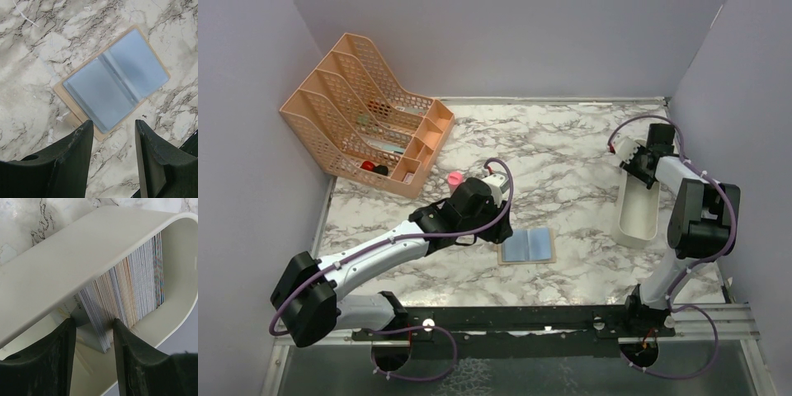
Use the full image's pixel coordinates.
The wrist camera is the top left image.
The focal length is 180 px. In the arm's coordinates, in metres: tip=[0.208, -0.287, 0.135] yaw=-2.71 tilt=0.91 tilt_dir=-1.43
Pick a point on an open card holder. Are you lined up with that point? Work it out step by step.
Open card holder: pixel (114, 84)
Spot straight below the gripper: (89, 113)
Offset right in the image ≈ 0.034 m
Offset up in the image ≈ 0.041 m
Image right, in the arm's axes = (cos(yaw), sin(yaw)) = (cos(-2.71), sin(-2.71)) = (-0.908, -0.418)
Image up, in the arm's axes = (-sin(yaw), cos(yaw)) = (0.418, -0.908)
Move = offset right * image right + offset up * image up = 0.034 * (-0.908, -0.418) + 0.041 * (0.418, -0.908) = (-0.014, -0.051) m
Target = tip + move = (0.208, -0.287) + (-0.014, -0.051) = (0.194, -0.338) m
Distance to move = sqrt((-0.014)^2 + (-0.051)^2) = 0.053 m
Lined up (within 0.02 m)? 0.053 >= 0.02, so no
